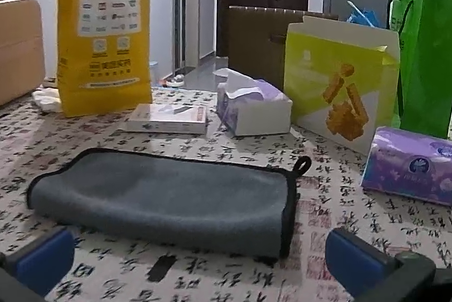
- If you covered the left half of this photo with your hand, would most of the green bag at (427, 20) still be visible?
- Yes
- Should the operator aim the camera further right or left to push the green bag at (427, 20) out of the frame sooner?
- Left
